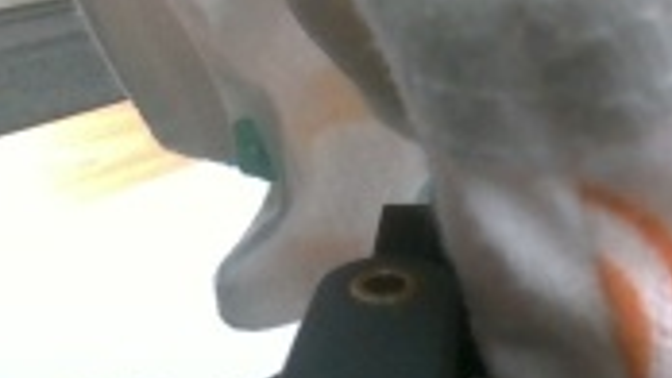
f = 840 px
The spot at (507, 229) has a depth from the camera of 6 cm.
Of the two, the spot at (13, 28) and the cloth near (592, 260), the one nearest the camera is the cloth near (592, 260).
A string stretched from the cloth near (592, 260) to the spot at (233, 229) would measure 40 cm.
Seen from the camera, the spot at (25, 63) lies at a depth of 182 cm.
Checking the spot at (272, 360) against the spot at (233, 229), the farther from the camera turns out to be the spot at (233, 229).
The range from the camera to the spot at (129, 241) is 44 cm.
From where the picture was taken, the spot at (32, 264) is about 42 cm away.
